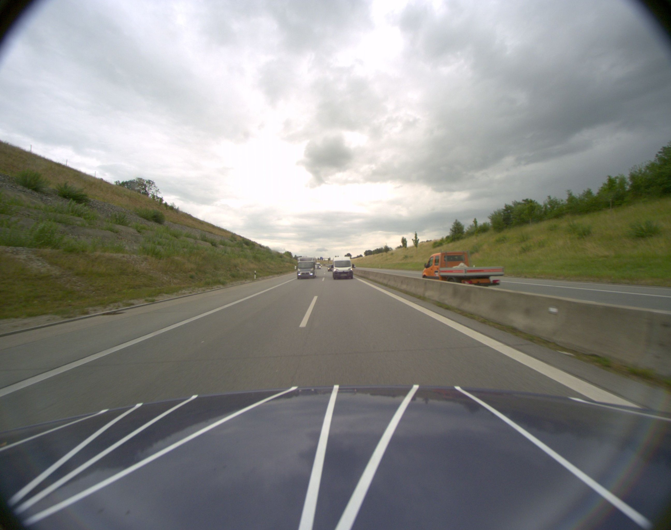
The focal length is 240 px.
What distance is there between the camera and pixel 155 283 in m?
15.1

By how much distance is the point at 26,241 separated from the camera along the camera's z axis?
39.4 ft

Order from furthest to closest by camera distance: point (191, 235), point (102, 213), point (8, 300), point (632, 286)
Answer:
point (191, 235), point (102, 213), point (632, 286), point (8, 300)

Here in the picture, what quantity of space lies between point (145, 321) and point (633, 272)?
2712 cm

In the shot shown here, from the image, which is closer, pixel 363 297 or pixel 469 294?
pixel 469 294

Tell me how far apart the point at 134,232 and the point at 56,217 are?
928 cm

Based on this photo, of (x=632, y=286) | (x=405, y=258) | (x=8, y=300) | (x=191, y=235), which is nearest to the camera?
(x=8, y=300)

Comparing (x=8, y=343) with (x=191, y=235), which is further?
(x=191, y=235)

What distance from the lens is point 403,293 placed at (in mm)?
12079

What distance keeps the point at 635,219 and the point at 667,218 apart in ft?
11.6

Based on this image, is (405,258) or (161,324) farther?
(405,258)

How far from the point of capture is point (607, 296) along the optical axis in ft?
34.5

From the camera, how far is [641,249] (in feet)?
56.6

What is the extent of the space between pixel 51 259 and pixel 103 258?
2.83 meters

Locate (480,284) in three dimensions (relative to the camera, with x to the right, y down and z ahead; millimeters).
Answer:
(6662, 756, 10913)

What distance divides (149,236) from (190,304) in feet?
76.6

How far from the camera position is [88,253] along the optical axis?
46.0ft

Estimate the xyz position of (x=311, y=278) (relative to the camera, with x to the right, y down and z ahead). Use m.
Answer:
(-3.01, 1.36, 28.44)

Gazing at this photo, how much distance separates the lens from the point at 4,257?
10190 millimetres

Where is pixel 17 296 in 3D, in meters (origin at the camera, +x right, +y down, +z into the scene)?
(-11.48, 1.05, 8.47)

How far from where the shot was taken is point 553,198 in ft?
120

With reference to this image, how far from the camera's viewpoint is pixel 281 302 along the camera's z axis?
430 inches

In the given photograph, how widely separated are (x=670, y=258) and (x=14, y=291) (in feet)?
111
